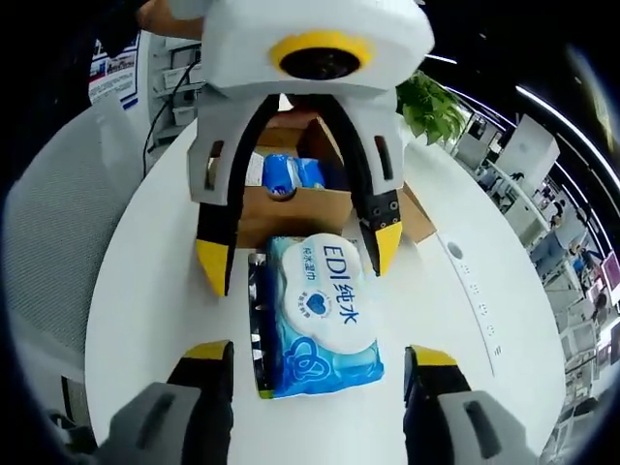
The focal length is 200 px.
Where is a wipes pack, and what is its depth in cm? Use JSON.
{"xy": [325, 353], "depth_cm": 13.0}
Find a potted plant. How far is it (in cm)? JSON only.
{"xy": [427, 107], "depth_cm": 42.2}
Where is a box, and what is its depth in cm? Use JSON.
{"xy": [300, 213], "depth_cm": 20.6}
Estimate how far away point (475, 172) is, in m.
2.47
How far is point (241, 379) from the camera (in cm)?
15.0
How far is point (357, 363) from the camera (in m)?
0.13
